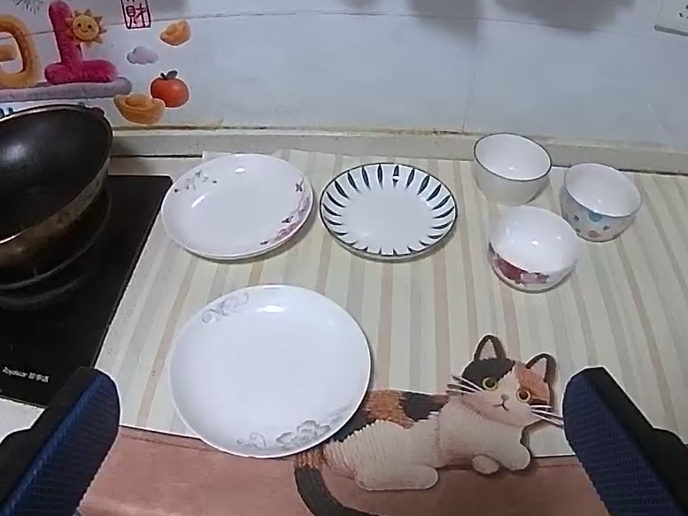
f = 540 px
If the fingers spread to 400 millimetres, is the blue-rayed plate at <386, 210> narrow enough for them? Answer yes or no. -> Yes.
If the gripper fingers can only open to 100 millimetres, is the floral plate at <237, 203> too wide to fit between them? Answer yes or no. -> Yes.
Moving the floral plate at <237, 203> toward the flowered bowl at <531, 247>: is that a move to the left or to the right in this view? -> Right.
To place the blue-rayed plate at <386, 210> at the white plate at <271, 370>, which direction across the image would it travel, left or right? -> Left.
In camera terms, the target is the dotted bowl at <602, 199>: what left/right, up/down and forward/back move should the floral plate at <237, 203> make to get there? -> 514 millimetres to the right, 5 millimetres up, 55 millimetres back.
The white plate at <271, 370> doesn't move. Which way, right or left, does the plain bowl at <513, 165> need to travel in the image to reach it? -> Left.
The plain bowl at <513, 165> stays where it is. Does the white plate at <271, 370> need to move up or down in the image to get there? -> Up.
